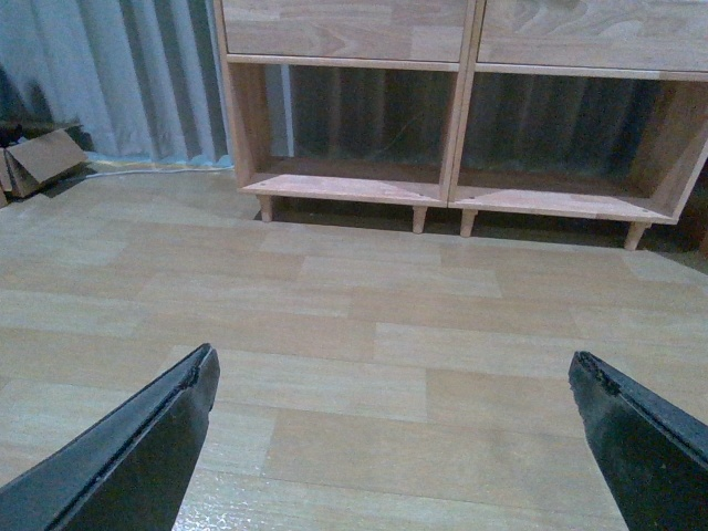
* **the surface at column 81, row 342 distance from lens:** 85.6 cm.
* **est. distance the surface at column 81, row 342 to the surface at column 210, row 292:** 27.0 cm.
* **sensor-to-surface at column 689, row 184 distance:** 106.9 cm.
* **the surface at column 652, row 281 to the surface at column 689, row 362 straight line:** 29.7 cm.
